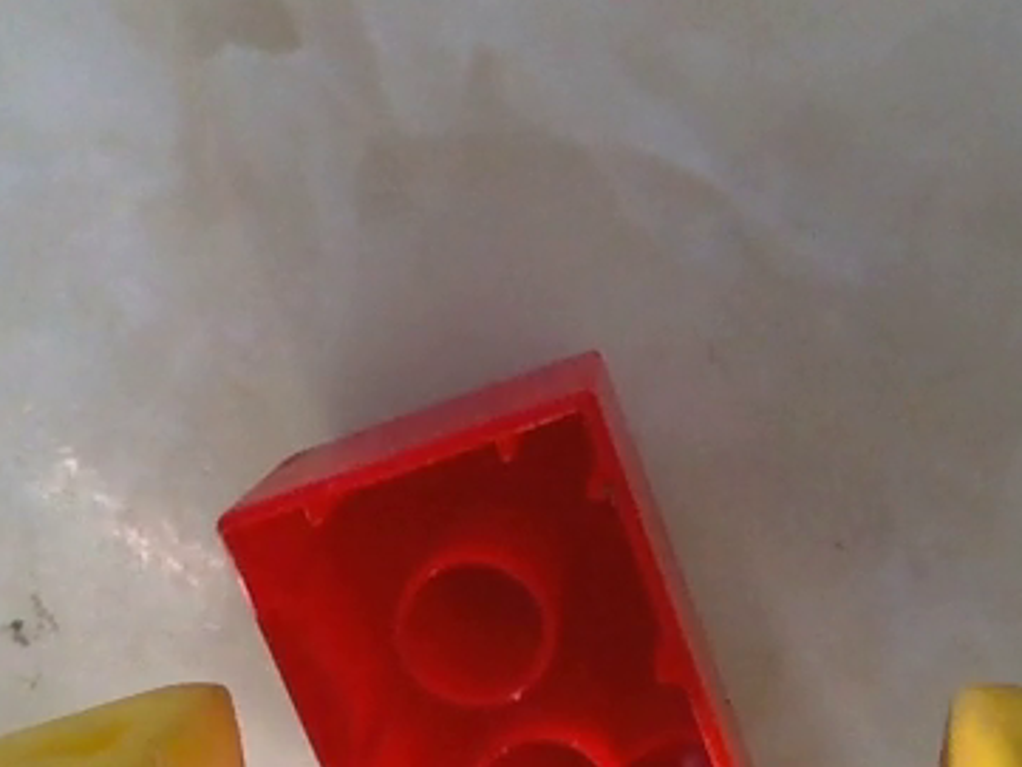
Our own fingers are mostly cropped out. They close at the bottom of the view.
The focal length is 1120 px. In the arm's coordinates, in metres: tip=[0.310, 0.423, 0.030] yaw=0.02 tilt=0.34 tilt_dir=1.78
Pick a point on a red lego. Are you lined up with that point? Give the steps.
Red lego: at (462, 584)
Spot straight below the gripper: (593, 741)
Error right in the picture: about -0.011 m
Error up in the picture: about 0.014 m
Picture right, in the arm's axes = (cos(yaw), sin(yaw)) = (cos(0.02), sin(0.02)) = (1.000, 0.020)
Picture up, in the arm's axes = (-sin(yaw), cos(yaw)) = (-0.020, 1.000)
Move = error right * picture right + error up * picture up = -0.011 * (1.000, 0.020) + 0.014 * (-0.020, 1.000) = (-0.011, 0.014) m
Goal = tip + move = (0.310, 0.423) + (-0.011, 0.014) = (0.299, 0.437) m
Length of the move = sqrt((-0.011)^2 + 0.014^2) = 0.018 m
Lined up (within 0.02 m)? 0.018 < 0.02, so yes
